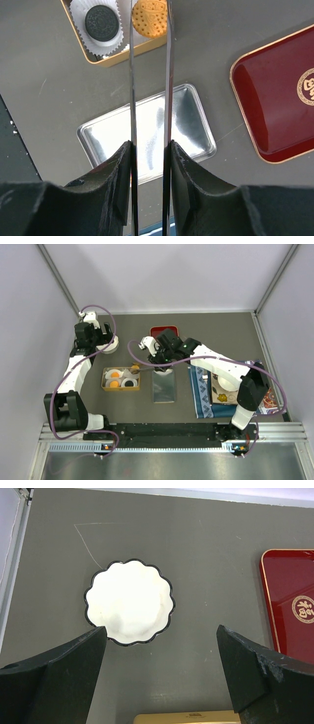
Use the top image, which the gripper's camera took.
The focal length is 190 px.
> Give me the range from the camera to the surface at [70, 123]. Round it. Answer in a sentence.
The distance from the camera to the surface at [70, 123] is 0.30 meters.
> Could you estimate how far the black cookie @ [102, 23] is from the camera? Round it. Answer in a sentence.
The z-distance from the camera to the black cookie @ [102, 23] is 0.26 meters.
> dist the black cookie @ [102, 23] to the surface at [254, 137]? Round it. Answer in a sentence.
distance from the black cookie @ [102, 23] to the surface at [254, 137] is roughly 0.27 meters
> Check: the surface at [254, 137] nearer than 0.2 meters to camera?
no
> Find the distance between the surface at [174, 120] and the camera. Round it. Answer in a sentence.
In this image, the depth of the surface at [174, 120] is roughly 0.30 meters.
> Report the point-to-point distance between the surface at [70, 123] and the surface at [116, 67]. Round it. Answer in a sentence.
The actual distance between the surface at [70, 123] and the surface at [116, 67] is close to 0.11 meters.
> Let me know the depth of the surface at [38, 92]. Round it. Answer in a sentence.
From the look of it, the surface at [38, 92] is 0.30 meters from the camera.
